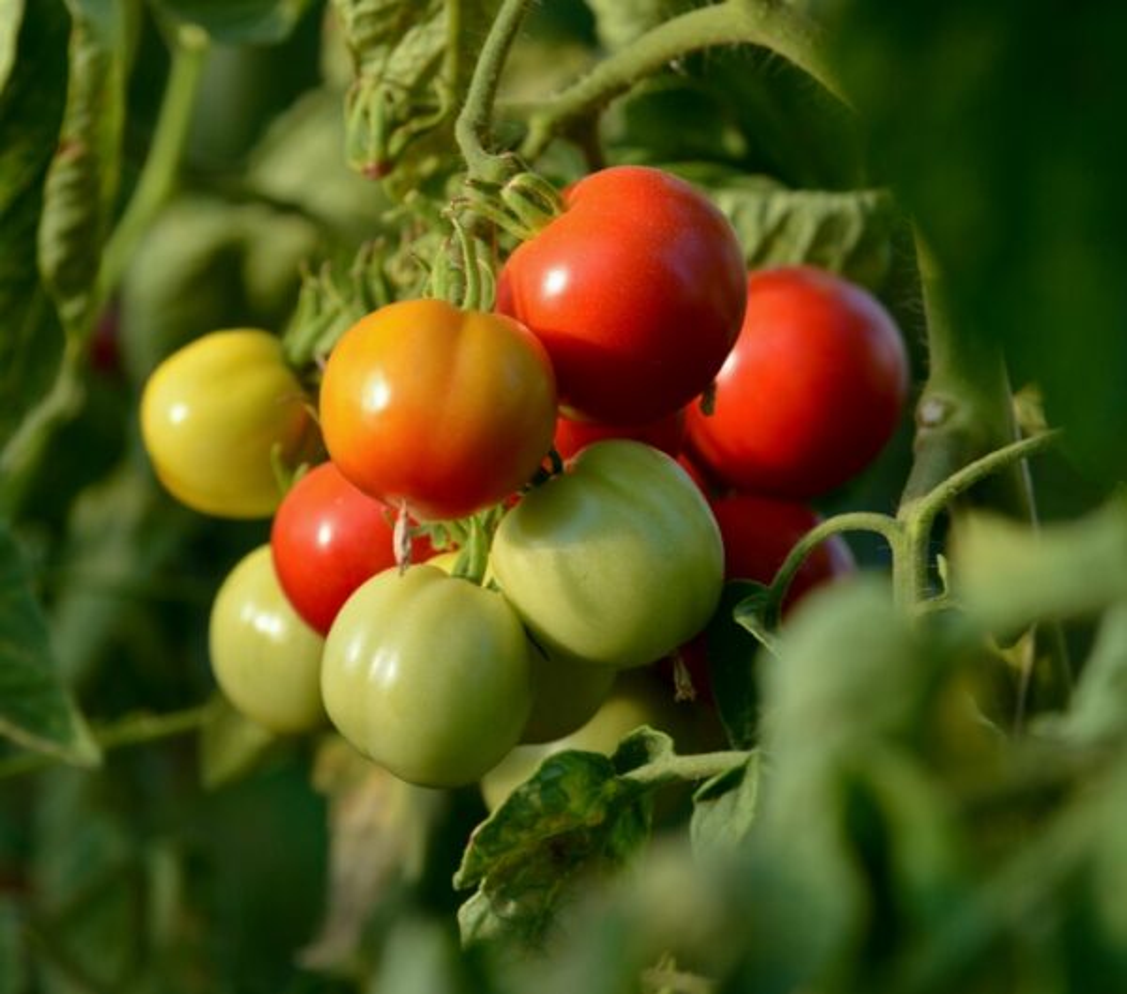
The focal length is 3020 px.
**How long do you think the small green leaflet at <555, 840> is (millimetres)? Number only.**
69

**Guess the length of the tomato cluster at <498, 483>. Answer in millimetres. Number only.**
183

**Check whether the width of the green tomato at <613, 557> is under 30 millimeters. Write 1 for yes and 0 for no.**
0

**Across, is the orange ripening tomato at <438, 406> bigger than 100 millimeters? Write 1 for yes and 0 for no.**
0

